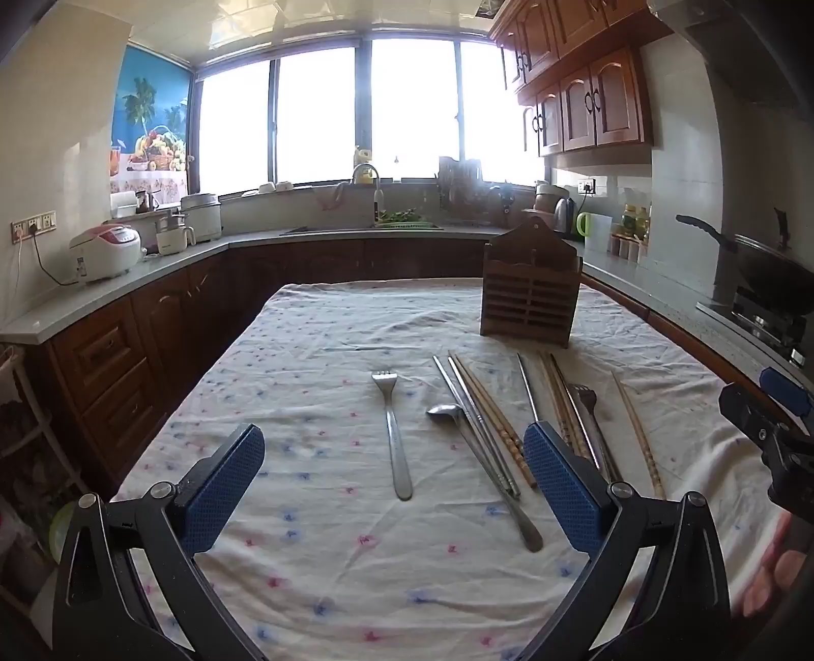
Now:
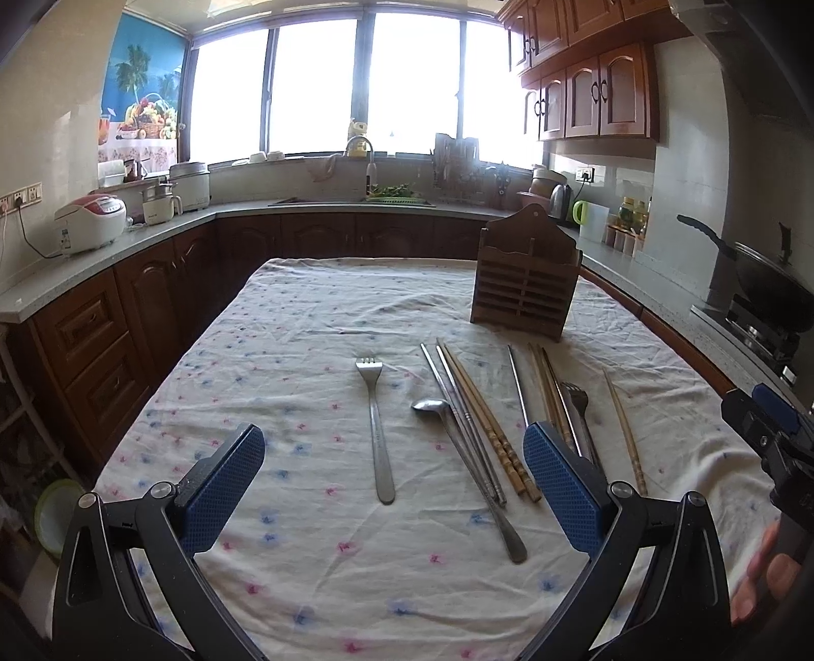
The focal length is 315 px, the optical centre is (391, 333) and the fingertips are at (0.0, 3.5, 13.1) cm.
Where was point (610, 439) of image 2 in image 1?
[620, 433]
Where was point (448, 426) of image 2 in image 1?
[461, 428]
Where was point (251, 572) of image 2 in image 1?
[272, 567]
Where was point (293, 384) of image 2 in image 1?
[313, 396]
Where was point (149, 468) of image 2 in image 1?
[173, 474]
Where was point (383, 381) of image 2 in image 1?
[398, 390]
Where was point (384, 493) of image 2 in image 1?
[402, 491]
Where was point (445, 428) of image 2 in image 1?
[459, 429]
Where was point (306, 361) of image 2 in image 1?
[323, 375]
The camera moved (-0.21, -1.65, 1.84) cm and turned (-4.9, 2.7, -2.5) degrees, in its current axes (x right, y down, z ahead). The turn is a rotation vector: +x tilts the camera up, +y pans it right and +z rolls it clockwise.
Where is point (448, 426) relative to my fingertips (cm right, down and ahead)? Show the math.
Same point in image 1: (461, 428)
Lens distortion: small
Corrected for the turn = (461, 428) rotated by (4.9, -2.7, 2.5) degrees = (441, 401)
Shift in y = 401 − 426 = -25 px
Pixels from centre = 401 − 333 = 68 px
Depth = (focal length × move down − pixels from centre × move ahead) / shift = (315 × (-1.65) − 68 × 1.84) / (-25) = (-519.75 − 125.12) / (-25) = -644.87 / (-25) = 25.8 cm
Right of the camera ≈ 4.8 cm
Down from the camera ≈ 7.9 cm
Offset = (right, down, depth) − fingertips = (4.8, 7.9, 25.8) − (0.0, 3.5, 13.1) = (4.8, 4.4, 12.7) cm
Would the fingertips close on that exact spot? no
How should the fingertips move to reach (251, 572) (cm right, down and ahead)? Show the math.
Same point in image 1: (272, 567)
Lens distortion: too large to triangulate
Depth by eye ≈ 13.8 cm
Right of the camera ≈ -8.7 cm
Down from the camera ≈ 14.8 cm
Offset = (right, down, depth) − fingertips = (-8.7, 14.8, 13.8) − (0.0, 3.5, 13.1) = (-8.7, 11.3, 0.7) cm
Would the fingertips close on that exact spot? no
